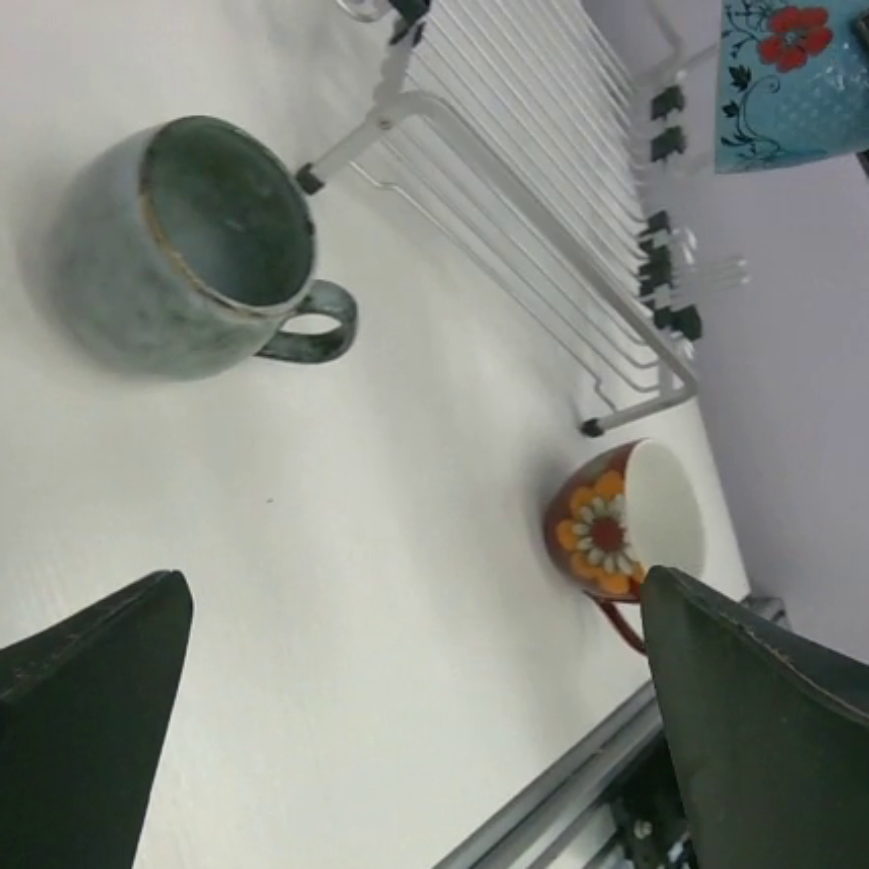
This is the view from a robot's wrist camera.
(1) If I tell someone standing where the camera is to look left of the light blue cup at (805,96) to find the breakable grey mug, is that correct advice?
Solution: yes
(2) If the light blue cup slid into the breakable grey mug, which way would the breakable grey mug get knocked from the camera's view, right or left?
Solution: left
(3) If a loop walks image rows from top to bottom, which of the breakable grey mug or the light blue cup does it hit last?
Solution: the breakable grey mug
